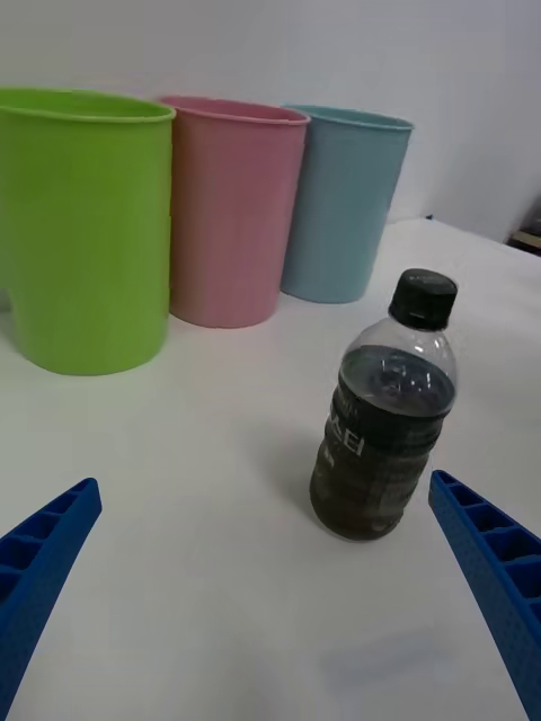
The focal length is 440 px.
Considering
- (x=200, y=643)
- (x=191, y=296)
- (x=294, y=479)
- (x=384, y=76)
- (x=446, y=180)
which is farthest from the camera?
(x=446, y=180)

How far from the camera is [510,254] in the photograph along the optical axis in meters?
0.89

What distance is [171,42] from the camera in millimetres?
469

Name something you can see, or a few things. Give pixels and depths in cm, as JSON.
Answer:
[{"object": "bottle", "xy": [388, 439], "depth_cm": 24.9}]

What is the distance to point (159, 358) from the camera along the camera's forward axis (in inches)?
18.19

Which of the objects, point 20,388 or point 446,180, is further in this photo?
point 446,180

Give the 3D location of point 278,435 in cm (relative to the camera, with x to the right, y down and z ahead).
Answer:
(0.9, 6.3, 38.3)

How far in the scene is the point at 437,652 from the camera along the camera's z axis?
0.25 m

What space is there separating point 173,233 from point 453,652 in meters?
0.43

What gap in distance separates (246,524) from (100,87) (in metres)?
0.45

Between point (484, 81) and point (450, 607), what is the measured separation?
1.03 m

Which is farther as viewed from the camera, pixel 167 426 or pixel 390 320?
pixel 167 426

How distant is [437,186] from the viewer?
1.00 metres

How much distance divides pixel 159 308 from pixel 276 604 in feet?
0.95

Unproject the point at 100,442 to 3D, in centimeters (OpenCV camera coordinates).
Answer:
(-13.6, 6.4, 35.7)

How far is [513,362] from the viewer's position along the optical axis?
1.748 ft

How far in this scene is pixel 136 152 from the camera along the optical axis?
333 millimetres

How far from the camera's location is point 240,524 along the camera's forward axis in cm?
30.6
